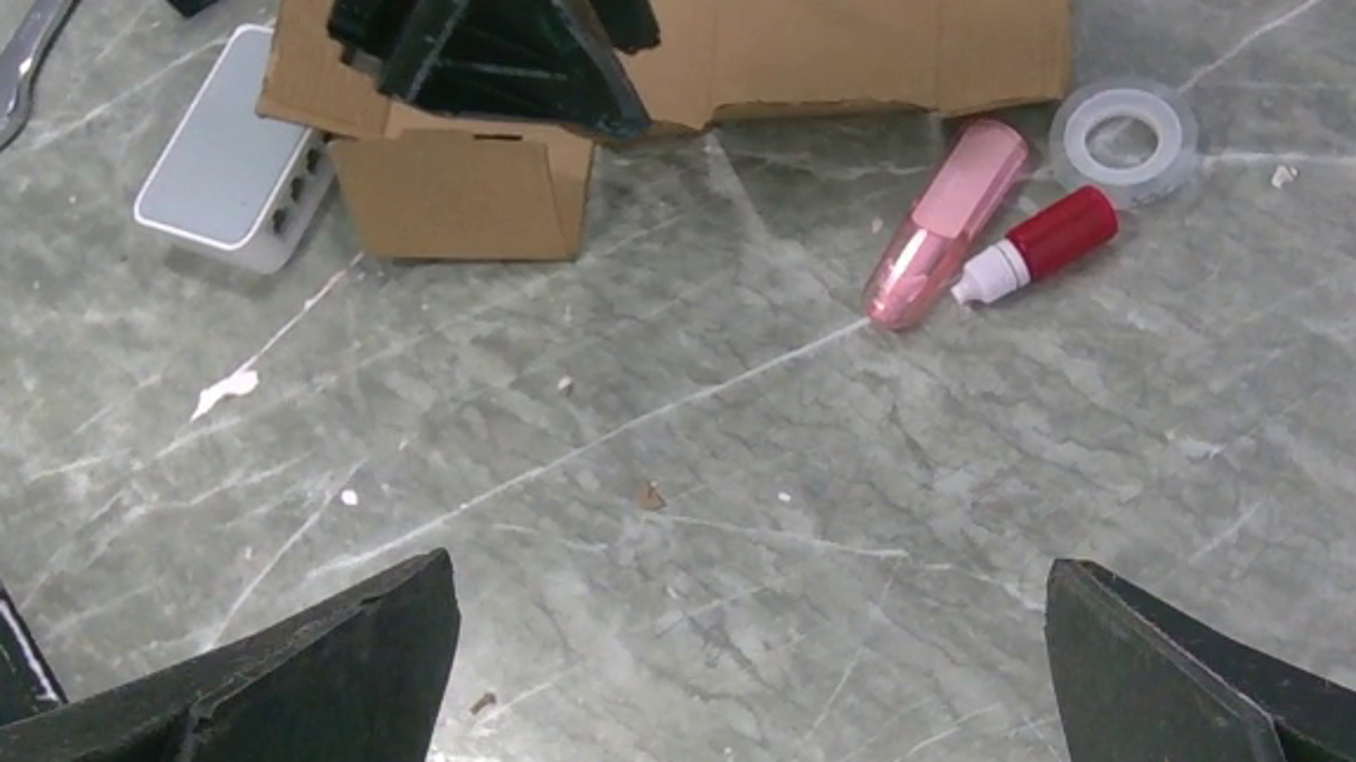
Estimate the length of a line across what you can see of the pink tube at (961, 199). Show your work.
True span ≈ 8.6 cm
Opposite edges: (881, 327), (1007, 128)
Span in the image = √((1007 − 881)² + (327 − 128)²) = 236 px
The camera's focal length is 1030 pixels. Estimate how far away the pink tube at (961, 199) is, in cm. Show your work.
Distance from the camera = focal length × true span / span in the image = 1030 × 8.6 / 236 = 37.5 cm
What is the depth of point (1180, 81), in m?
0.370
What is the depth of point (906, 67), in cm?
39.8
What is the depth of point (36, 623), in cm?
40.8
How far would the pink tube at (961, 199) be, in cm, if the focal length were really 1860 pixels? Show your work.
Distance from the camera = focal length × true span / span in the image = 1860 × 8.6 / 236 = 67.8 cm
